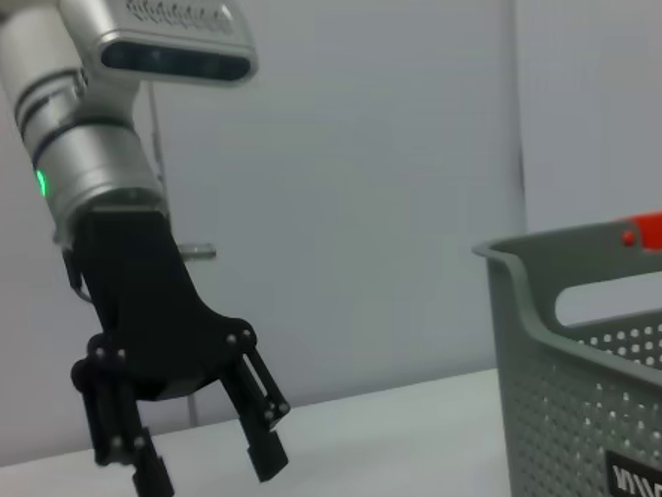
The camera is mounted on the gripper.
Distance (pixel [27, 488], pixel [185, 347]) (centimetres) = 38.4
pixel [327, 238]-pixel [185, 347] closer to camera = pixel [185, 347]
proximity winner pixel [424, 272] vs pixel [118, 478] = pixel [118, 478]
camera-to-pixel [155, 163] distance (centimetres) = 88.1
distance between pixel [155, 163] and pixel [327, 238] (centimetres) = 18.7
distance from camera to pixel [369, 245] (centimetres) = 93.4
